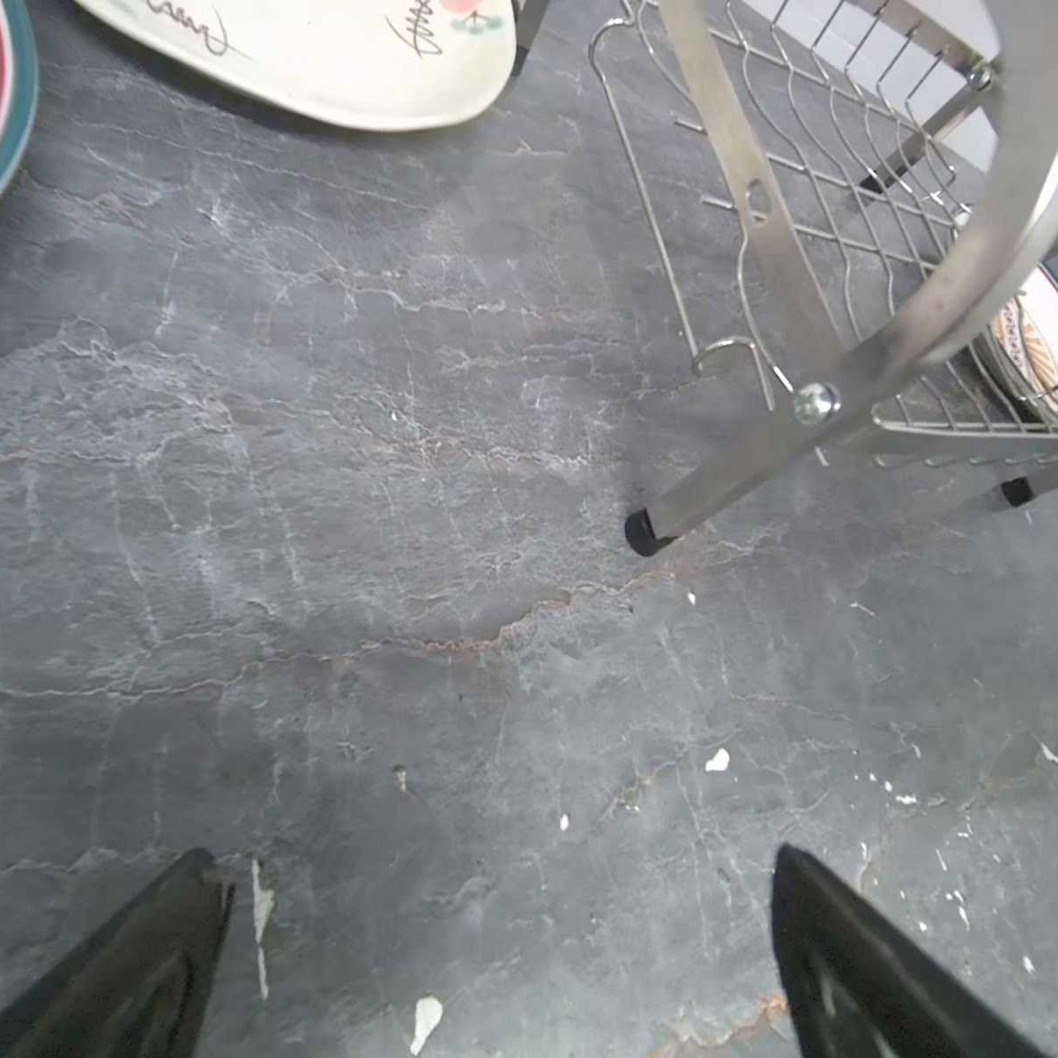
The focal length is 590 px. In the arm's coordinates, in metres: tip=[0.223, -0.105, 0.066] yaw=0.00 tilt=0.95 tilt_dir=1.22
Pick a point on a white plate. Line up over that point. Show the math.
White plate: pixel (367, 63)
Going straight down, the gripper lands at: (383, 855)
Offset right in the picture ≈ -0.029 m
Offset up in the picture ≈ 0.258 m
Picture right, in the arm's axes = (cos(yaw), sin(yaw)) = (cos(0.00), sin(0.00)) = (1.000, 0.000)
Picture up, in the arm's axes = (-sin(yaw), cos(yaw)) = (0.000, 1.000)
Move = offset right × picture right + offset up × picture up = -0.029 × (1.000, 0.000) + 0.258 × (0.000, 1.000) = (-0.029, 0.258) m
New position = tip + move = (0.223, -0.105) + (-0.029, 0.258) = (0.194, 0.153) m
Length of the move = √((-0.029)² + 0.258²) = 0.260 m
Lined up before the move (within 0.02 m)? 0.260 ≥ 0.02, so no
